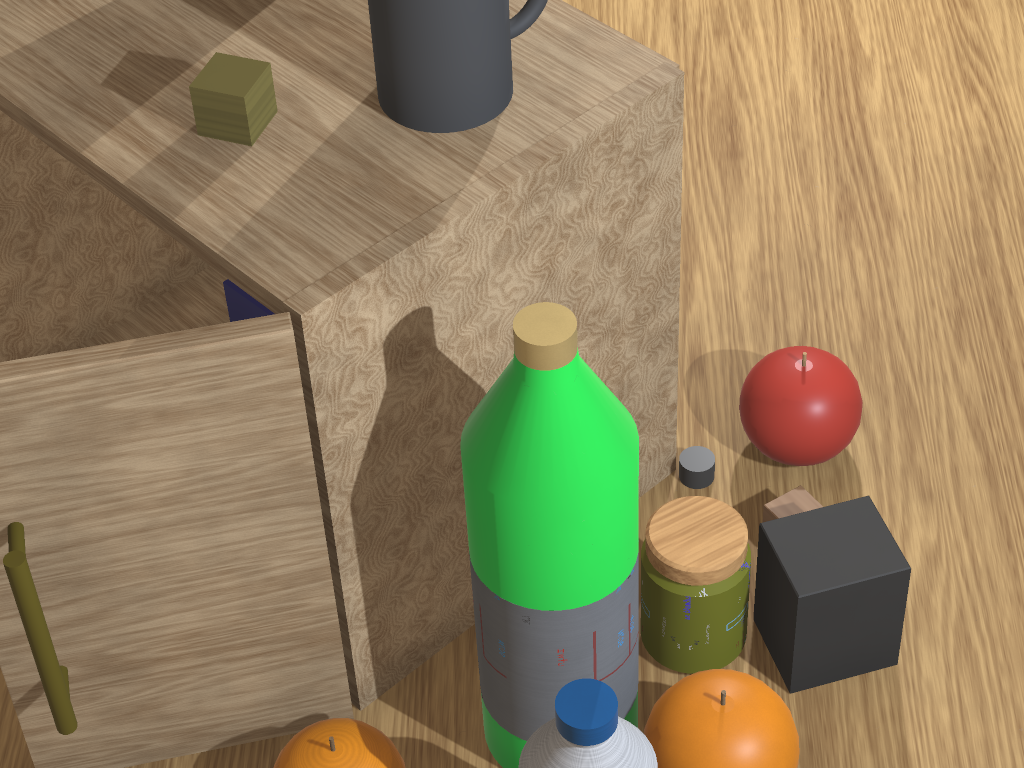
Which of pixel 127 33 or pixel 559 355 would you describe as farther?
pixel 127 33

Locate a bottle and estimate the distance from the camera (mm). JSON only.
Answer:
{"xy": [550, 533], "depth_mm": 1005}

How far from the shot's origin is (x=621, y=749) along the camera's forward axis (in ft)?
3.272

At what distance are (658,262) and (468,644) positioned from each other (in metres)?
0.253

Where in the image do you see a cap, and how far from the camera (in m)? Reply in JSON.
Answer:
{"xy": [696, 467], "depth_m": 1.302}

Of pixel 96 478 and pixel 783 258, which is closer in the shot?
pixel 96 478

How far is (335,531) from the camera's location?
3.577 ft

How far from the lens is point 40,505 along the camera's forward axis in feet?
3.340

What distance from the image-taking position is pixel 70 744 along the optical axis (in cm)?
114.8

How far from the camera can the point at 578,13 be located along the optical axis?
1.151 metres

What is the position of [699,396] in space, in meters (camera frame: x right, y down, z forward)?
(0.124, 0.008, 1.370)

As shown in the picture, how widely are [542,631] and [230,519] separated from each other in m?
0.168

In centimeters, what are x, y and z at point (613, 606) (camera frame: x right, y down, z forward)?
(5.2, 11.4, 106.1)

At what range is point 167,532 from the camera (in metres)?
1.050

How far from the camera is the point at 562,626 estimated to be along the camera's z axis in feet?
3.460

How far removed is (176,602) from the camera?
1.088 meters

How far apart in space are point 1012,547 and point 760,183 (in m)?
0.379

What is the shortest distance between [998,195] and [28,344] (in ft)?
2.275
